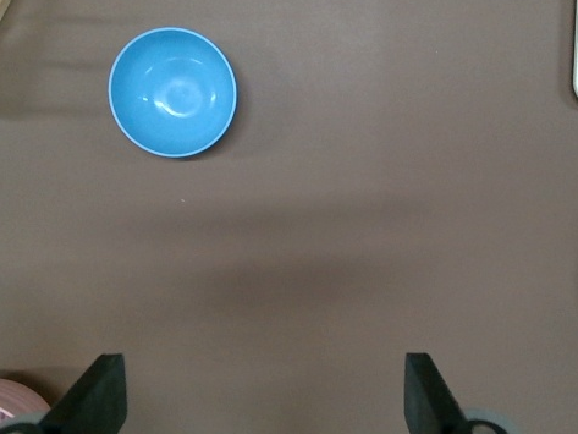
### In the gripper's own frame, what is the left/right and up/down move toward the blue bowl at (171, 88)? Round it.
13 cm left, 14 cm up

### Along the approach vector, what's the offset from the TCP to the blue bowl? Round it.
38 cm

